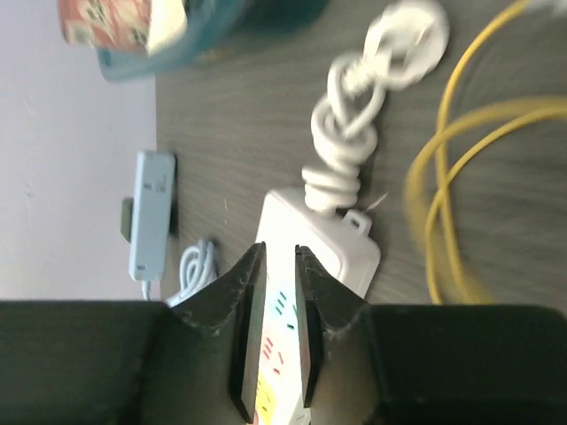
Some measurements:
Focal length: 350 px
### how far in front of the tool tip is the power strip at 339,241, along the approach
20 mm

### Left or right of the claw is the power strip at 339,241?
right

